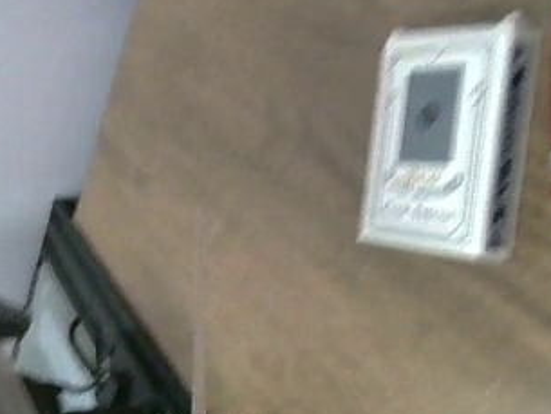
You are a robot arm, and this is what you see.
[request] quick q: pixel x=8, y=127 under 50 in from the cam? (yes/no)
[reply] yes
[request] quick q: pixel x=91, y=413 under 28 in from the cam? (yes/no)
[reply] yes
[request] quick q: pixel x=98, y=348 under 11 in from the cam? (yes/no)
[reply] no
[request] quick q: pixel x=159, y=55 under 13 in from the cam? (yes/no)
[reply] no
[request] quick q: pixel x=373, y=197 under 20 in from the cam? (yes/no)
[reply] yes
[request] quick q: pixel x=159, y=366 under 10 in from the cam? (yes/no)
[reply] no
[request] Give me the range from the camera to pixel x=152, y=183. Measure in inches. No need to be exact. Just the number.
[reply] 21
